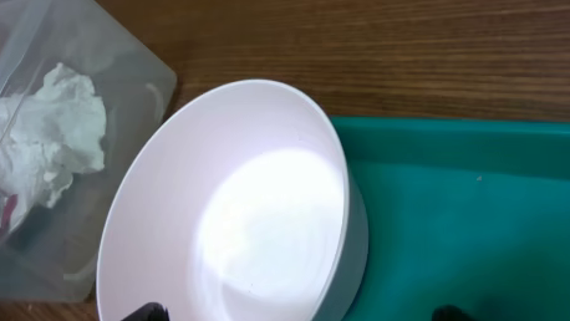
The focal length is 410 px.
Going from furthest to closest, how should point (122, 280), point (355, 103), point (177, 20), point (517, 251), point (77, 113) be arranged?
1. point (177, 20)
2. point (77, 113)
3. point (355, 103)
4. point (122, 280)
5. point (517, 251)

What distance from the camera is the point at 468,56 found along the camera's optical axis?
17.8 cm

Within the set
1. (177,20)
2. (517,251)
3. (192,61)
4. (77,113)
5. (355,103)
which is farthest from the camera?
(177,20)

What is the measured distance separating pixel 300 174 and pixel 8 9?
239mm

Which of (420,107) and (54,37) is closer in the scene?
(420,107)

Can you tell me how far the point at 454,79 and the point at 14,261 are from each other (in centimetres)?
23.4

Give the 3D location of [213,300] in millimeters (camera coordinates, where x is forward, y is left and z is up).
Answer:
(182, 32, -64)

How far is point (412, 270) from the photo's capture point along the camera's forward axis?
0.151 m

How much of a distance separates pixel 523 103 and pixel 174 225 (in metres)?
0.160

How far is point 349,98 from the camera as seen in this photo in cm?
20.4

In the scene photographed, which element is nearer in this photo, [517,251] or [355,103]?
[517,251]

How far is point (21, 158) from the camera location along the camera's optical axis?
0.203 m

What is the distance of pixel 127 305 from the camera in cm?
16.7

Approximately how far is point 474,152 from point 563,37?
62mm

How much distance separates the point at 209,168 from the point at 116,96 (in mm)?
91

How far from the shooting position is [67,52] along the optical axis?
214 millimetres

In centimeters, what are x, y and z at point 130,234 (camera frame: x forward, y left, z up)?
(18.2, 6.9, -3.3)

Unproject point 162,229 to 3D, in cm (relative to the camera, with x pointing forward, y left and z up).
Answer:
(18.9, 5.7, -3.2)

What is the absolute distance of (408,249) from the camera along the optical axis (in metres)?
0.154

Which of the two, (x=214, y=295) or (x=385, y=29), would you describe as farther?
(x=385, y=29)

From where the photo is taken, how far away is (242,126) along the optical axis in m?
0.181

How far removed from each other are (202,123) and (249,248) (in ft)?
0.199

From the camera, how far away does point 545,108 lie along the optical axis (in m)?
0.151
